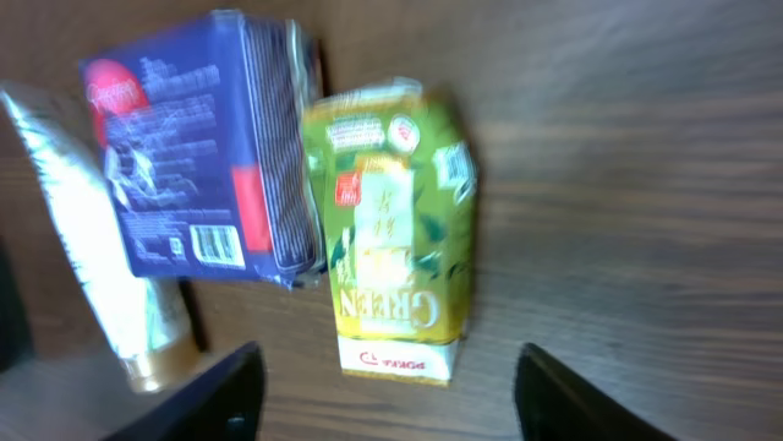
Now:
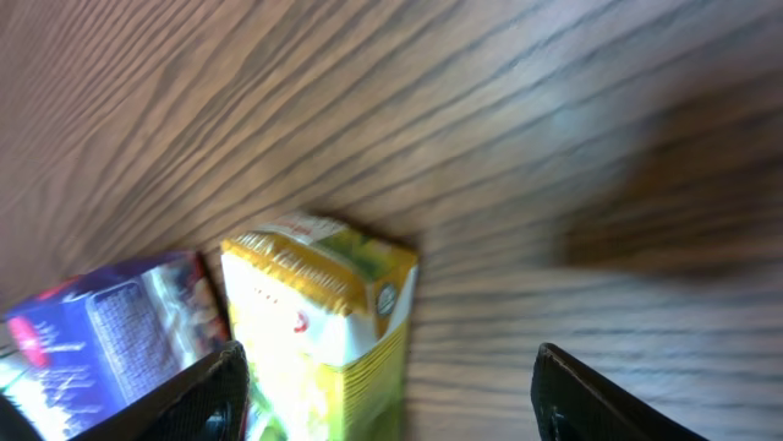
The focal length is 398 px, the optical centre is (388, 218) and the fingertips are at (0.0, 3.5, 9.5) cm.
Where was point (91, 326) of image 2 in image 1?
[238, 50]
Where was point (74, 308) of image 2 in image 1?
[223, 25]
